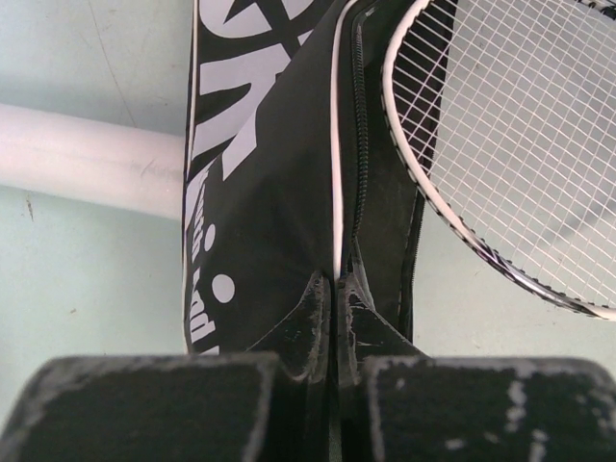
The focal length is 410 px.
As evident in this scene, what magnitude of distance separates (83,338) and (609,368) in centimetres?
42.9

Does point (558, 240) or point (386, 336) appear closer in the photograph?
point (386, 336)

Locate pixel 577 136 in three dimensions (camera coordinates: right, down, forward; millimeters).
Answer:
(233, -82, 339)

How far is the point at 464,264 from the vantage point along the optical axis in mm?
333

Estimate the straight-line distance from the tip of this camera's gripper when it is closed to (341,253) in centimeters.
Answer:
2.4

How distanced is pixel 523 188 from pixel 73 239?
0.389 m

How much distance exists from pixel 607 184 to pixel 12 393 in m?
0.525

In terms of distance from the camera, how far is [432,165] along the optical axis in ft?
1.128

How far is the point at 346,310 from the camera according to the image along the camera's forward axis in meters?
0.105

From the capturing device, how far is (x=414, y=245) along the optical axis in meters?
0.333

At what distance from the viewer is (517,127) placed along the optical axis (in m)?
0.346

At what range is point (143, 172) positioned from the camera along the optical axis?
1.068 feet

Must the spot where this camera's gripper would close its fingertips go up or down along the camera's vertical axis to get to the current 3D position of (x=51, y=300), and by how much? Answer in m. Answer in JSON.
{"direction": "down", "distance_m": 0.041}

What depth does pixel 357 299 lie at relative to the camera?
0.113m

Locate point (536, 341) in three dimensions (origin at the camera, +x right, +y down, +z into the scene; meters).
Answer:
(0.184, 0.089, 0.317)

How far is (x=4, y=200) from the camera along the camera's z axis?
0.385m

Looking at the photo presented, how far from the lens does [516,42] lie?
35.8cm

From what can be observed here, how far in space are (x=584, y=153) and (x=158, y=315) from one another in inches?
15.25

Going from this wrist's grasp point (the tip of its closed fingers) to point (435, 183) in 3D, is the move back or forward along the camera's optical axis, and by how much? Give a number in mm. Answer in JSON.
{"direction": "forward", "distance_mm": 197}

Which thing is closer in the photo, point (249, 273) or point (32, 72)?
point (249, 273)

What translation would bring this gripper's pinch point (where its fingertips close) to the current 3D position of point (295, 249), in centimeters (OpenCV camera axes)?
(-1.4, -1.2, -0.3)

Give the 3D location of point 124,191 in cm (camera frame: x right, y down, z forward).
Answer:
(-14.0, -3.1, 33.0)

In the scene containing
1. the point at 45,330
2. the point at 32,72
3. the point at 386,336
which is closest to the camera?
the point at 386,336

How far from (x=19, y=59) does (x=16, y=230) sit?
0.538ft

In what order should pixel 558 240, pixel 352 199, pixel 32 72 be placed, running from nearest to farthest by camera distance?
pixel 352 199 < pixel 558 240 < pixel 32 72

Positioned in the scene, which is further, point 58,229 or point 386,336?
point 58,229

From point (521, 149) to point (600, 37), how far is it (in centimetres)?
13.2
